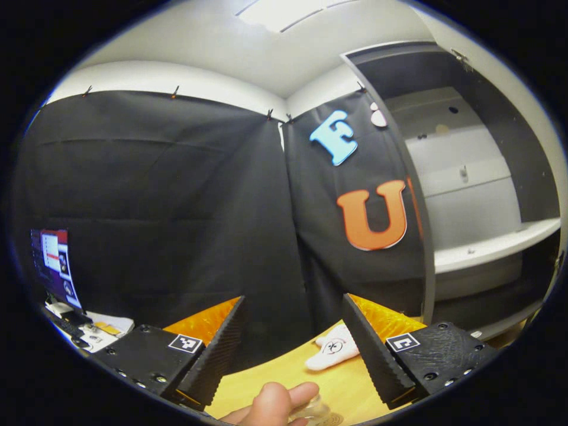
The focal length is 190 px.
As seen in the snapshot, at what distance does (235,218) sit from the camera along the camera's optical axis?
0.768 meters

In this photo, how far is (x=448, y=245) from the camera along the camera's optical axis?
38.4cm

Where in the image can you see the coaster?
[331, 420]

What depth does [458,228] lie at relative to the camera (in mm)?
367

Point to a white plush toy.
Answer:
(334,352)

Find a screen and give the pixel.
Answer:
[54,267]

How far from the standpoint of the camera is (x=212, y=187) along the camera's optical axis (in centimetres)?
74.3

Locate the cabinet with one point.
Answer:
(477, 201)

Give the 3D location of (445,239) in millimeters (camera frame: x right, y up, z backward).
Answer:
(471, -88, -394)

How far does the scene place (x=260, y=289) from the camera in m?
0.721

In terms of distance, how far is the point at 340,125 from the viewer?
84.6 centimetres

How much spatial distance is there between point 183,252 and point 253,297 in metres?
0.349

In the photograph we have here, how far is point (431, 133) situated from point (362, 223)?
18.41 inches

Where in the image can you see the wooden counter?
(276, 376)

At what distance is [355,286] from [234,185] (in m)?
0.711

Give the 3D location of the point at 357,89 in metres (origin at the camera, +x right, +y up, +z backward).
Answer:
(0.403, 0.820, -0.801)

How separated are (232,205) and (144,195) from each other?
15.03 inches

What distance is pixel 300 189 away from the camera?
0.928 m

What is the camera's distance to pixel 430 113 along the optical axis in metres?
0.404

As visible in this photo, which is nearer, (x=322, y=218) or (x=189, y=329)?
(x=189, y=329)

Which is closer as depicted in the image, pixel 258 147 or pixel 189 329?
pixel 189 329
